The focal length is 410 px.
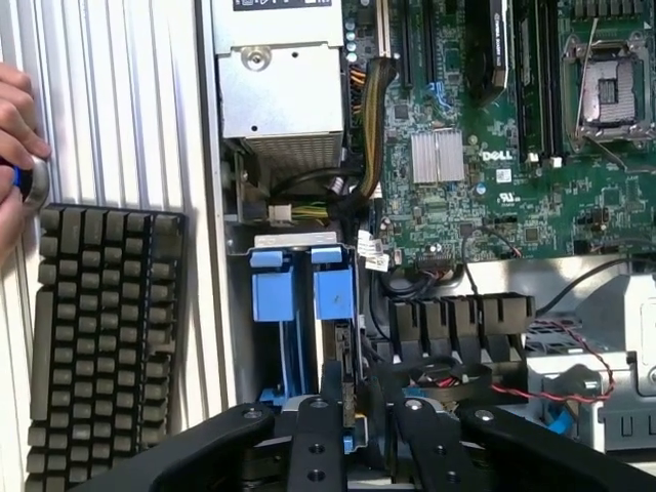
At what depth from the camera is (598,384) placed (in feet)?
0.725

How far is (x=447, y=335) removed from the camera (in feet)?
0.939

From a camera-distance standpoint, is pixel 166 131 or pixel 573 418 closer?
pixel 573 418

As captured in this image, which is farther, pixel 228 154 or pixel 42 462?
pixel 42 462

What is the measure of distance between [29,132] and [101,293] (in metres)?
0.156

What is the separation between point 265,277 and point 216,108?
0.092 metres

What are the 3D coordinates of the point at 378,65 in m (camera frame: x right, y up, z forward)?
(0.035, 0.127, 0.274)

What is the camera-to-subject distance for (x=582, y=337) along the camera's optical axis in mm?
316

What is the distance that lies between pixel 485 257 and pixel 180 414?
0.318 metres

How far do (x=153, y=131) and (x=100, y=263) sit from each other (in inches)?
5.17

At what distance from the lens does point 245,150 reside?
9.42 inches

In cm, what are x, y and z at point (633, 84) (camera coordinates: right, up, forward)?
(27.1, 14.7, 35.3)

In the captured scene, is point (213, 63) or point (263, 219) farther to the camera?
point (263, 219)

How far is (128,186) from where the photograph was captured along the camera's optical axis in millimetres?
379

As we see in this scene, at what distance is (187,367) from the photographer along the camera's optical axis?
15.00 inches

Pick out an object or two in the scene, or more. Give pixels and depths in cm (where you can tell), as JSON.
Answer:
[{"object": "keyboard", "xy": [101, 349], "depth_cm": 34.9}, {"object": "disk", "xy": [349, 403]}]

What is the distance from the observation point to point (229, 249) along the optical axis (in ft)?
0.704

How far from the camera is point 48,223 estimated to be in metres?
0.346
